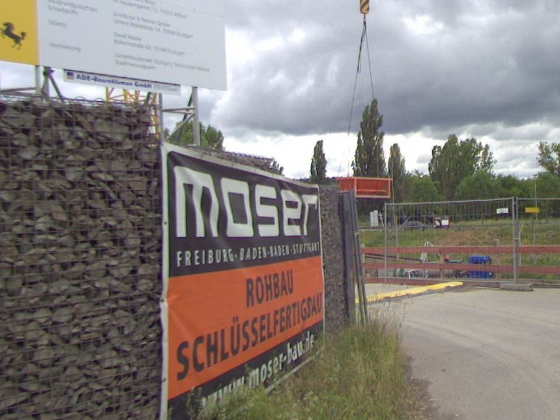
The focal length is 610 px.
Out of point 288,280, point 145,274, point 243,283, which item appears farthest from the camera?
point 288,280

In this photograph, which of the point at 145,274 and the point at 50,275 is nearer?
the point at 50,275

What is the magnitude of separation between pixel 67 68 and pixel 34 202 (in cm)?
455

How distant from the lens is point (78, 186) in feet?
11.0

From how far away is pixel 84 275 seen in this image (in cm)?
337

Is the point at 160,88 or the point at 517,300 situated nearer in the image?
the point at 160,88

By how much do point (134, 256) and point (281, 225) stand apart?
6.84 feet

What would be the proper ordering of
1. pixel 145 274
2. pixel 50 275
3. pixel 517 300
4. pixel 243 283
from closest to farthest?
pixel 50 275, pixel 145 274, pixel 243 283, pixel 517 300

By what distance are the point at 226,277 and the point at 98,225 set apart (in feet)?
3.54

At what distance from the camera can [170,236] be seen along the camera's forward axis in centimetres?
358

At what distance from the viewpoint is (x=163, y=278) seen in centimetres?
359

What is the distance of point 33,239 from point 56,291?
0.91 feet

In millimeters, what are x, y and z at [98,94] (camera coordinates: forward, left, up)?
(3285, 912, 570)

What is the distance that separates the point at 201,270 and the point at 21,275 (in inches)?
41.1

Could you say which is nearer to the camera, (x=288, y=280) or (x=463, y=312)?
(x=288, y=280)

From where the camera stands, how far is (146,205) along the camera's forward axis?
354 centimetres

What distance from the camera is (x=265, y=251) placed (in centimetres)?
475

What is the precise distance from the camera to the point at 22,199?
321 cm

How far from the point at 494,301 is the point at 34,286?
9455 millimetres

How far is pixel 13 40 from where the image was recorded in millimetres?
6992

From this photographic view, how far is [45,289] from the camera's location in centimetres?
321

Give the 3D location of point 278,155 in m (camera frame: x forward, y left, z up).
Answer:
(5.44, 0.00, 0.46)

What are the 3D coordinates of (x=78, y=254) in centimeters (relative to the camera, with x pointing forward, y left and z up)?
(334, 103, -22)
